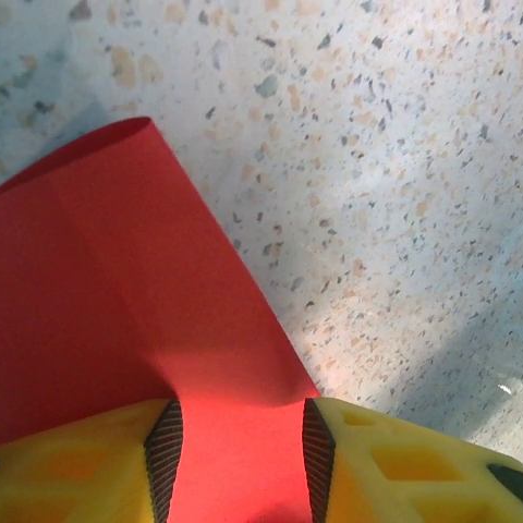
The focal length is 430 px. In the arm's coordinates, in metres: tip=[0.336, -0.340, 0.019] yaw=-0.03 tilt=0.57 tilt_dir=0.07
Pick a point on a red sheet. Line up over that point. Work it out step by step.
Red sheet: at (102, 316)
Where the gripper would land: (228, 404)
Offset right in the image: about -0.024 m
Offset up in the image: about 0.031 m
Image right, in the arm's axes = (cos(yaw), sin(yaw)) = (cos(-0.03), sin(-0.03)) = (1.000, -0.030)
Image up, in the arm's axes = (-sin(yaw), cos(yaw)) = (0.030, 1.000)
Move = offset right * image right + offset up * image up = -0.024 * (1.000, -0.030) + 0.031 * (0.030, 1.000) = (-0.023, 0.032) m
Goal = tip + move = (0.336, -0.340) + (-0.023, 0.032) = (0.313, -0.308) m
Length of the move = sqrt((-0.023)^2 + 0.032^2) = 0.039 m
Lined up already (within 0.02 m)? 0.039 >= 0.02, so no
